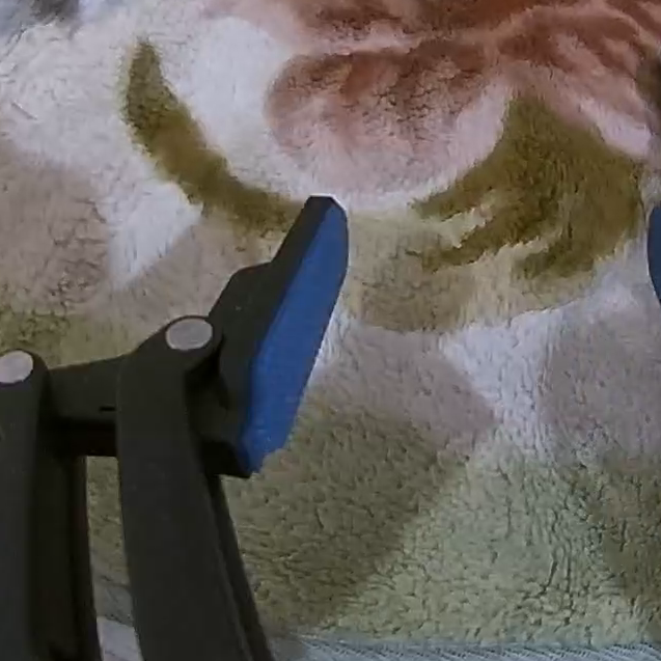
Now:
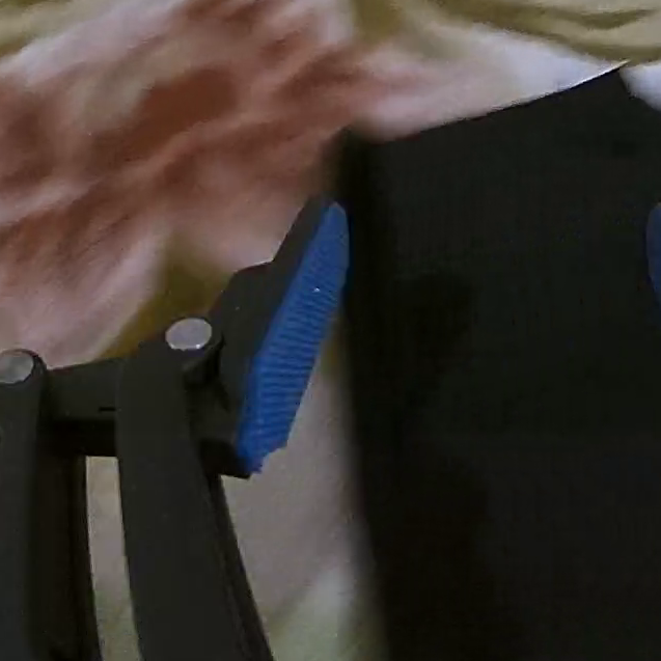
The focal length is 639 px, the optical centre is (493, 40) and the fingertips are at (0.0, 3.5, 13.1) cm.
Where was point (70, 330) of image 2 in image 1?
[403, 165]
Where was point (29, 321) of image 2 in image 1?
[358, 147]
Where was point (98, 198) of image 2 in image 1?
[435, 50]
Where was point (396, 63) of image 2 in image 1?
out of view
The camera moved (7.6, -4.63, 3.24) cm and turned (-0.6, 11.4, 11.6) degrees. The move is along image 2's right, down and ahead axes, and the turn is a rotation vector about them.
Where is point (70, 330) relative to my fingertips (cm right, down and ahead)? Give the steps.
Same point in image 1: (403, 165)
Lens distortion: too large to triangulate
Depth by eye ≈ 15.1 cm
Right of the camera ≈ -13.1 cm
Down from the camera ≈ 9.0 cm
From the fingertips = (right, down, depth) − fingertips = (-13.1, 9.0, 15.1) − (0.0, 3.5, 13.1) = (-13.1, 5.5, 2.0) cm
Would closing now pinch that exact spot? no
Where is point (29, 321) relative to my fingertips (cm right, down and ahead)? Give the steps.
Same point in image 1: (358, 147)
Lens distortion: too large to triangulate
Depth by eye ≈ 14.7 cm
Right of the camera ≈ -14.6 cm
Down from the camera ≈ 8.8 cm
From the fingertips = (right, down, depth) − fingertips = (-14.6, 8.8, 14.7) − (0.0, 3.5, 13.1) = (-14.6, 5.3, 1.6) cm
Would closing now pinch that exact spot? no
